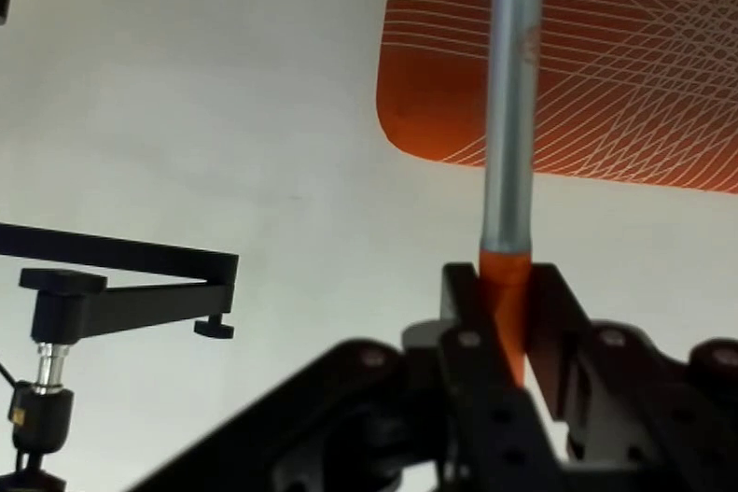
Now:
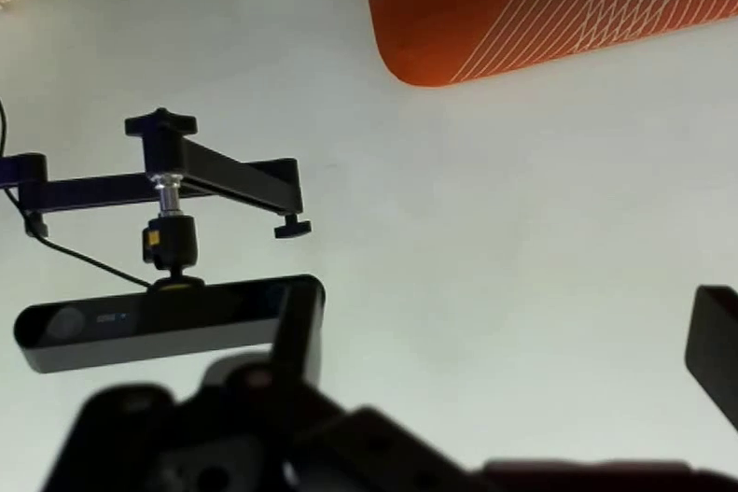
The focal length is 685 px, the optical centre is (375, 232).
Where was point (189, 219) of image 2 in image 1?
[67, 395]
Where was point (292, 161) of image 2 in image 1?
[233, 257]
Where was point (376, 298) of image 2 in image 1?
[303, 347]
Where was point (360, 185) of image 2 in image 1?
[320, 228]
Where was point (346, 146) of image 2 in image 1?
[317, 183]
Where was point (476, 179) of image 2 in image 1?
[437, 262]
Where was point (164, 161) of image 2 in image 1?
[53, 334]
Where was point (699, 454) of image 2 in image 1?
out of view
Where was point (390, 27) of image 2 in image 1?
[393, 90]
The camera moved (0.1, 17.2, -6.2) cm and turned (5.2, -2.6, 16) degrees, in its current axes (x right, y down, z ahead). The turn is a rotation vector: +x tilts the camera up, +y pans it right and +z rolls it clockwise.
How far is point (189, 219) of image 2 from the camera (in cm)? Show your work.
Same point in image 1: (67, 395)
Lens distortion: small
Without the rotation = (67, 395) rotated by (-5.2, 2.6, -16) degrees = (160, 534)
Parallax in y = 534 − 219 = 315 px
Pixels from centre = 534 − 232 = 302 px
Depth = (focal length × move down − pixels from centre × move ahead) / parallax = (685 × 17.2 − 302 × (-6.2)) / 315 = (11782 − (-1872.4)) / 315 = 13654.4 / 315 = 43.3 cm
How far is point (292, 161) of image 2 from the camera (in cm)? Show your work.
Same point in image 1: (233, 257)
Lens distortion: small
Without the rotation = (233, 257) rotated by (-5.2, 2.6, -16) degrees = (285, 352)
Parallax in y = 352 − 161 = 191 px
Pixels from centre = 352 − 232 = 120 px
Depth = (focal length × move down − pixels from centre × move ahead) / parallax = (685 × 17.2 − 120 × (-6.2)) / 191 = (11782 − (-744)) / 191 = 12526 / 191 = 65.6 cm
